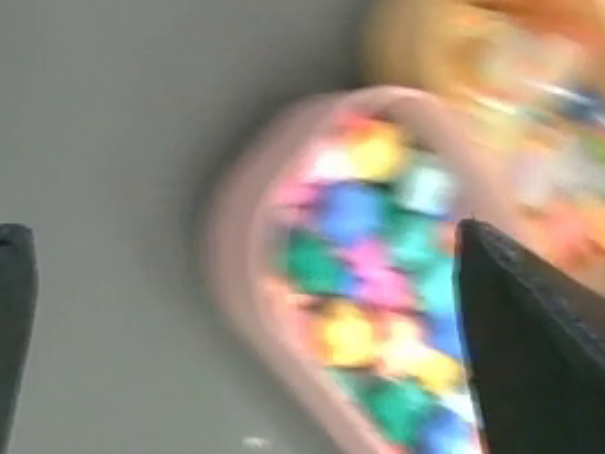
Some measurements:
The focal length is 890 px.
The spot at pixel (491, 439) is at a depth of 13.3cm.
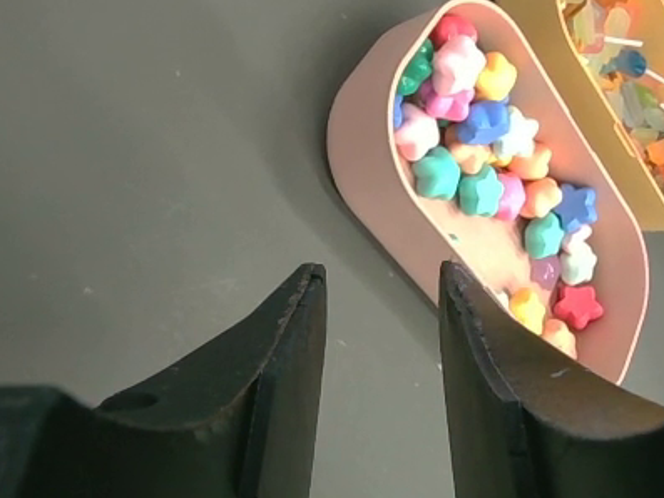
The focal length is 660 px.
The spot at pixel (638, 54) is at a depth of 37.7cm.
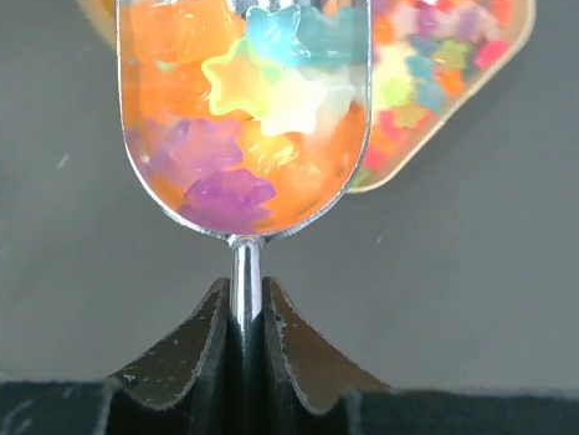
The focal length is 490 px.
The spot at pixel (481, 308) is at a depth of 35.0cm.
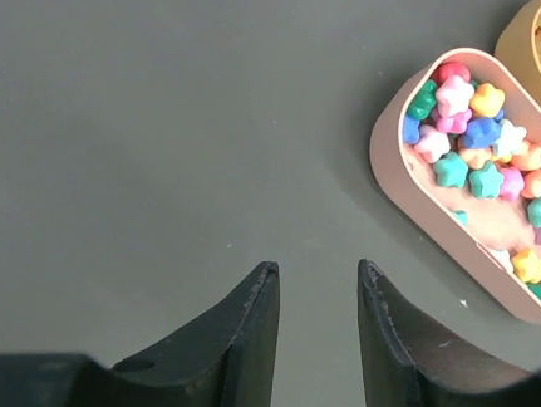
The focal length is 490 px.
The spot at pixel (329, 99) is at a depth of 29.6cm.
